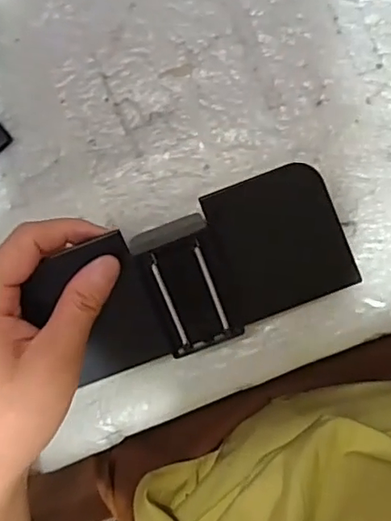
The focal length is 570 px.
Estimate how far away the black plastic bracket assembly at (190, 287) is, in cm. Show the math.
Edge pixels: (30, 324), (334, 206)
Real size ≈ 16.4 cm
Size in pixels = √((334 − 30)² + (324 − 206)²) = 326 px
Depth = focal length × real size ÷ size in pixels = 570 × 16.4 ÷ 326 = 28.7 cm
